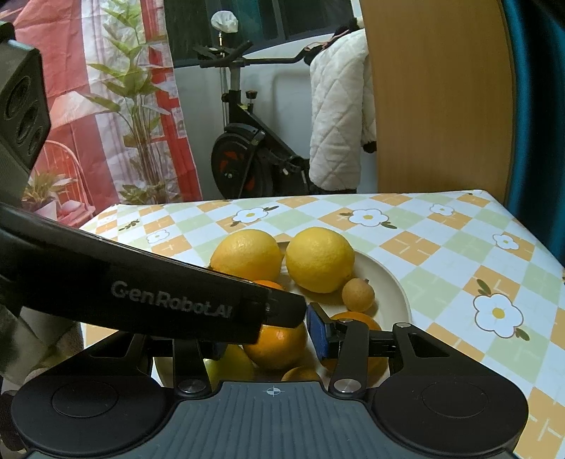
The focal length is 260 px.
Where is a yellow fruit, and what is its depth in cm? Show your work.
Position in the image: (320, 257)
Opposite edges: (286, 249), (352, 271)
Apparent size = √((352 − 286)² + (271 − 249)²) = 70 px
Actual size ≈ 5.8 cm
Depth = focal length × actual size ÷ apparent size = 260 × 5.8 ÷ 70 = 21.5 cm
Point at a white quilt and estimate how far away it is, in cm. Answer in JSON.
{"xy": [344, 125], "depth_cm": 65.0}
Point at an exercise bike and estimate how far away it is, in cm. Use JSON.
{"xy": [254, 163], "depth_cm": 121.0}
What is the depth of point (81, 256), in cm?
4.4
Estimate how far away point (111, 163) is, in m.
0.859
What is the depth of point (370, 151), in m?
0.726
